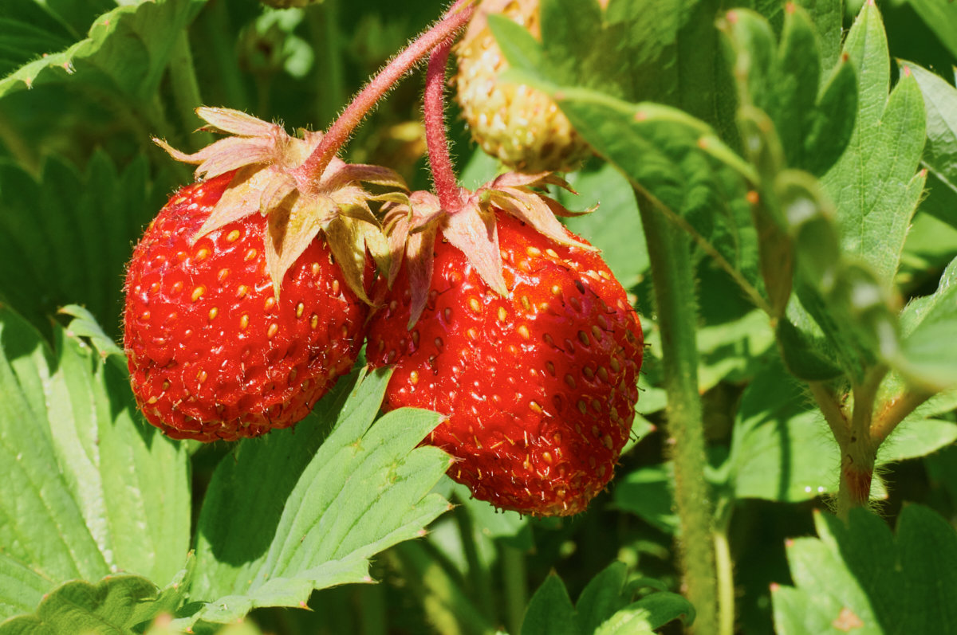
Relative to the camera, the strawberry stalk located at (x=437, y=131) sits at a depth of 124 millimetres.
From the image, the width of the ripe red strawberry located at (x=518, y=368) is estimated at 28 millimetres.
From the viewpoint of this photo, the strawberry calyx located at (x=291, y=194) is 123 millimetres away.
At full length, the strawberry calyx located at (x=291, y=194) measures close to 24 millimetres.
